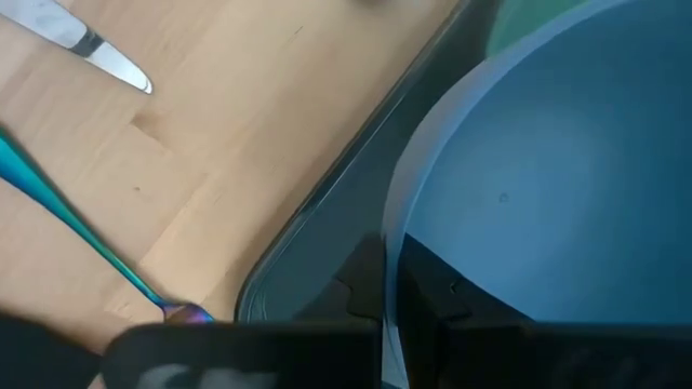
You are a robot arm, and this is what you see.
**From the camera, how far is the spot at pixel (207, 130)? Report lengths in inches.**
It's 8 in away.

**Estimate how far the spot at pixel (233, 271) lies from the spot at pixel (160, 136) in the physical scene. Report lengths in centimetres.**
roughly 9 cm

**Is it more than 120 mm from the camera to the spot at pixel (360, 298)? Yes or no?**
No

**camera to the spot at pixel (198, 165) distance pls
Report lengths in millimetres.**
Its depth is about 196 mm.

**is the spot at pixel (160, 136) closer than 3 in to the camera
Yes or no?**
No

